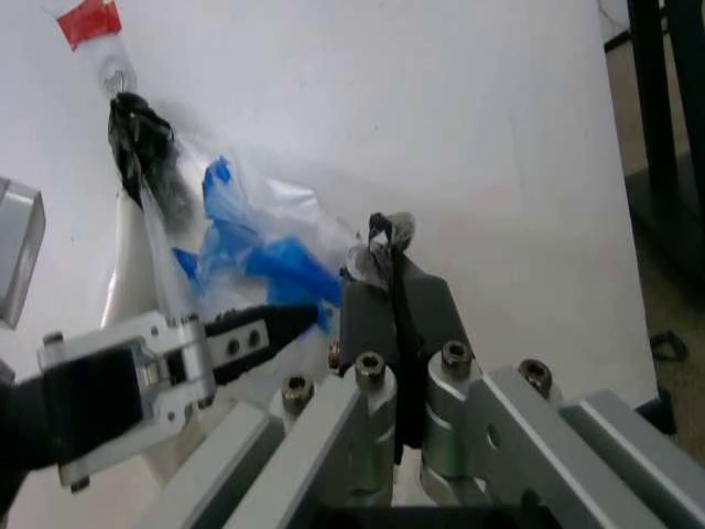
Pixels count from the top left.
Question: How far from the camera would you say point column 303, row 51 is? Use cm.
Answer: Approximately 38.9 centimetres

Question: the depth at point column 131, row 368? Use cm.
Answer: Approximately 15.0 centimetres

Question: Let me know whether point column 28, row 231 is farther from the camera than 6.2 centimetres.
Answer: Yes

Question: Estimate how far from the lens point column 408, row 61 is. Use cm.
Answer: Approximately 39.6 centimetres

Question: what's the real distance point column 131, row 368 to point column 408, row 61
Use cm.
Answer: Approximately 35.8 centimetres

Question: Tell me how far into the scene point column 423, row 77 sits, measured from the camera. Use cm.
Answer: Approximately 40.1 centimetres

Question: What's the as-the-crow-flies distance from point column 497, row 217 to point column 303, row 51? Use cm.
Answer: Approximately 27.2 centimetres

